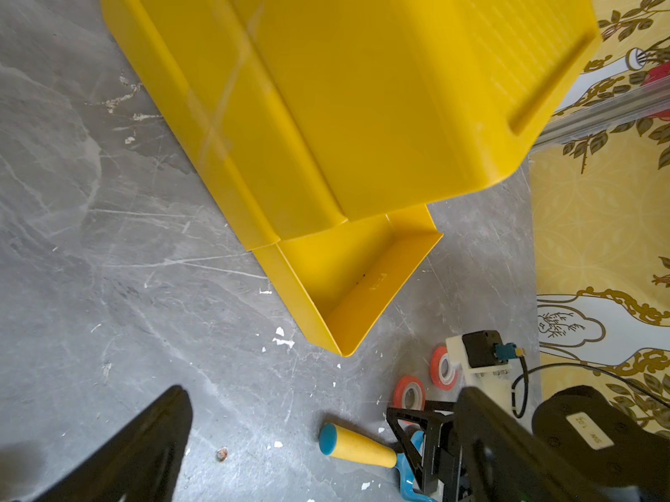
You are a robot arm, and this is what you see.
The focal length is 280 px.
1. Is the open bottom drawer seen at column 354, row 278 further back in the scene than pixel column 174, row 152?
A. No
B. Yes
B
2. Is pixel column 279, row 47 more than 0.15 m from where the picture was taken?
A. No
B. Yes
A
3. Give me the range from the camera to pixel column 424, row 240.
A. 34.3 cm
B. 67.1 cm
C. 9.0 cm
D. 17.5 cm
A
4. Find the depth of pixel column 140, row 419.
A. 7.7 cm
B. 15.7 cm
A
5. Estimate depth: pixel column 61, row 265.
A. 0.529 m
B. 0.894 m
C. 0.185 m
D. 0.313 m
C
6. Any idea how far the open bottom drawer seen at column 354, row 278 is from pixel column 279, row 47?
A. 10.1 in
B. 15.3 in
A
